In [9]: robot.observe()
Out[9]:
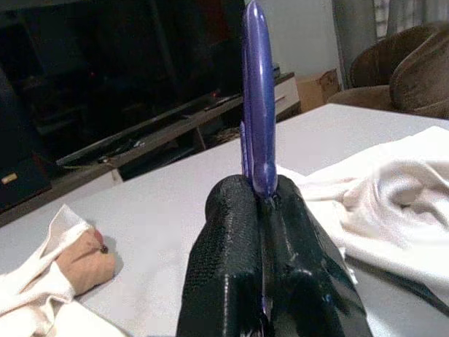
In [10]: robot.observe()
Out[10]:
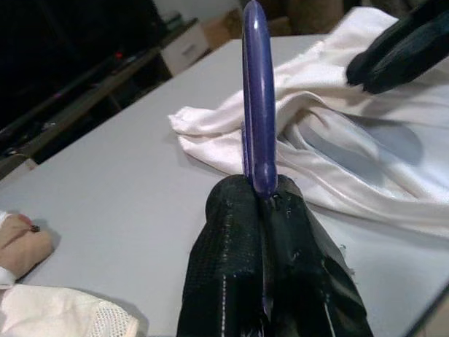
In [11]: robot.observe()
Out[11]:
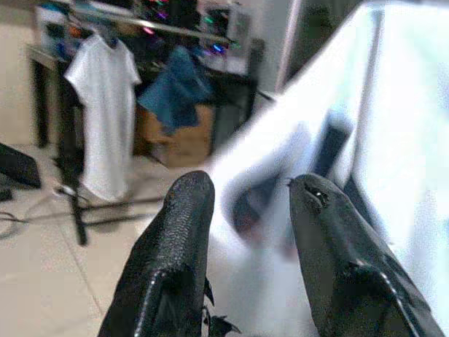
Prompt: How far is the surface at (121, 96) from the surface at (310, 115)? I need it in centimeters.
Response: The real-world distance between the surface at (121, 96) and the surface at (310, 115) is approximately 117.8 centimeters.

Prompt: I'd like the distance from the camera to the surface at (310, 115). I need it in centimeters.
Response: From the lens, the surface at (310, 115) is about 16.8 centimeters away.

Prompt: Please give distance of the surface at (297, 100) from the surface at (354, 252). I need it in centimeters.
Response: The surface at (297, 100) and the surface at (354, 252) are 12.3 centimeters apart.

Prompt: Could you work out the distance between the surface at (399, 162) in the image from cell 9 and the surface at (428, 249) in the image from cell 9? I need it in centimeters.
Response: A straight line from the surface at (399, 162) in the image from cell 9 to the surface at (428, 249) in the image from cell 9 would be 7.2 centimeters long.

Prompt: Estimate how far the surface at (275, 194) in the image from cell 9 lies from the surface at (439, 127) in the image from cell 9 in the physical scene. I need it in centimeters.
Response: The surface at (439, 127) in the image from cell 9 and the surface at (275, 194) in the image from cell 9 sit about 51.3 centimeters from each other.

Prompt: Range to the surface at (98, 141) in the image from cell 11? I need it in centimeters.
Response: Along the camera's viewing axis, the surface at (98, 141) in the image from cell 11 is 108.6 centimeters out.

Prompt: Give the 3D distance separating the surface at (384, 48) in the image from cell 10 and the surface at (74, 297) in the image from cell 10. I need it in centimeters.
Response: Taking depth into account, the surface at (384, 48) in the image from cell 10 and the surface at (74, 297) in the image from cell 10 are 34.3 centimeters apart.

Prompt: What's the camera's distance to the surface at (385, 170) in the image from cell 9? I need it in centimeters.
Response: Looking through the camera, the surface at (385, 170) in the image from cell 9 is about 26.2 centimeters away.

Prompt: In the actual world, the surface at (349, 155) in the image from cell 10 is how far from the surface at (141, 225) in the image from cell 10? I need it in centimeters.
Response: The distance from the surface at (349, 155) in the image from cell 10 to the surface at (141, 225) in the image from cell 10 is 23.9 centimeters.

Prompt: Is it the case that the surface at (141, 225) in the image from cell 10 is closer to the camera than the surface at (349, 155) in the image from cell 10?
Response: No

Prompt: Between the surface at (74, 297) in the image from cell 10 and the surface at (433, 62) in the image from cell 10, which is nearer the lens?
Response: Looking at the surface at (433, 62) in the image from cell 10 and the surface at (74, 297) in the image from cell 10, what sits nearer the lens is the surface at (433, 62) in the image from cell 10.

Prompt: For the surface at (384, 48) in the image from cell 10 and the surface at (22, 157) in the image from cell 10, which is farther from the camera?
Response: Ranking the surface at (384, 48) in the image from cell 10 and the surface at (22, 157) in the image from cell 10 by depth, the farther comes out as the surface at (22, 157) in the image from cell 10.

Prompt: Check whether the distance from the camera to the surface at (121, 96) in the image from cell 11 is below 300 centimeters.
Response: Yes

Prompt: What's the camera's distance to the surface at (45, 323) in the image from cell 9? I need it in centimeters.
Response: From where the picture was taken, the surface at (45, 323) in the image from cell 9 is about 32.4 centimeters away.

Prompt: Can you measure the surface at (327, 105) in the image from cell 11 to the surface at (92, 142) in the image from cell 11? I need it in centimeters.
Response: The surface at (92, 142) in the image from cell 11 lies at a distance from the surface at (327, 105) in the image from cell 11 of about 105.1 centimeters.

